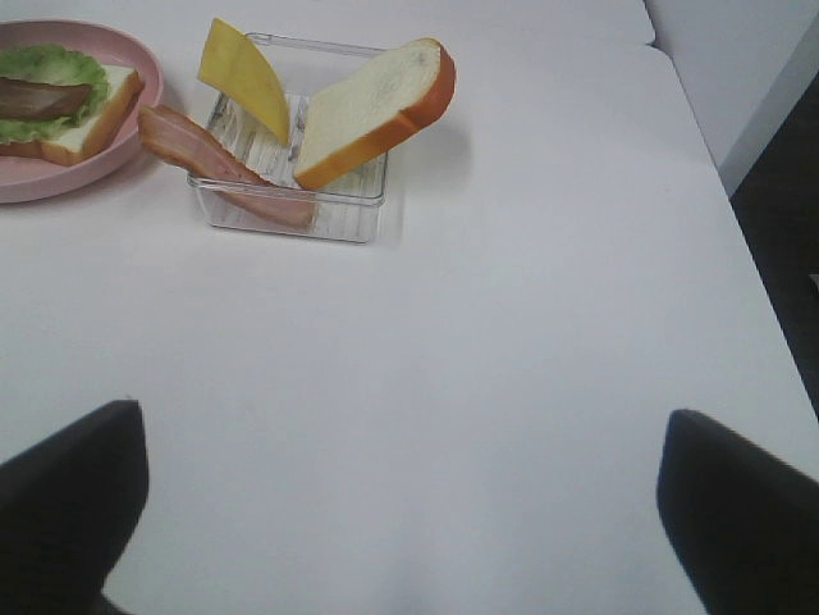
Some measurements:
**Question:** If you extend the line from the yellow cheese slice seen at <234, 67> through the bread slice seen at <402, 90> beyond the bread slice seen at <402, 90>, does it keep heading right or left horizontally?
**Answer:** right

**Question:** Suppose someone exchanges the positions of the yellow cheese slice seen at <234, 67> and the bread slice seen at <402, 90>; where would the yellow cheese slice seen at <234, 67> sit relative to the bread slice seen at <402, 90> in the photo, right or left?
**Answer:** right

